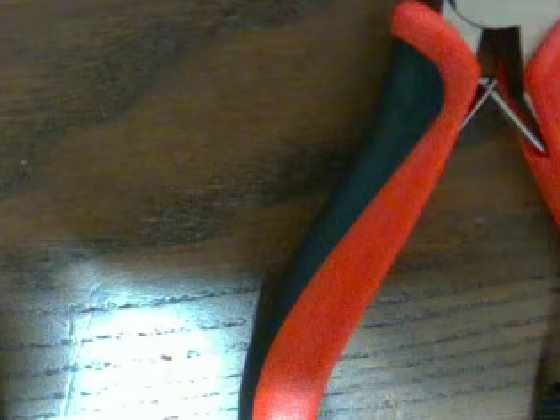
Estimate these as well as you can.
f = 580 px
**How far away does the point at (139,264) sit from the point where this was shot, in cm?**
8.7 cm

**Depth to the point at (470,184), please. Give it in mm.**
85 mm

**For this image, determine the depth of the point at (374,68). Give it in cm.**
7.9 cm

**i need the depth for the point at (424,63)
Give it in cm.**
7.1 cm

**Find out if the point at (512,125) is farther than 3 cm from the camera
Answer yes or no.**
yes

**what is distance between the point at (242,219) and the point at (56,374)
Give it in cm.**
4.1 cm

